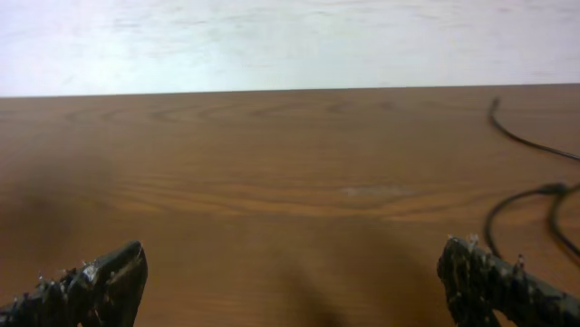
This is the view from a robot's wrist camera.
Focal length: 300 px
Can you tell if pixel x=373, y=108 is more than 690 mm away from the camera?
No
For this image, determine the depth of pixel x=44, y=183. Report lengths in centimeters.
40.6 cm
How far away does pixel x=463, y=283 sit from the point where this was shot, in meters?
0.082 m
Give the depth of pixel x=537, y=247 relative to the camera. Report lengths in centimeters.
26.2 cm
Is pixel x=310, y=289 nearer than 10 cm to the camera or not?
No
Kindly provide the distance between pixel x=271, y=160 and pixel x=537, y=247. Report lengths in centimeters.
29.5 cm
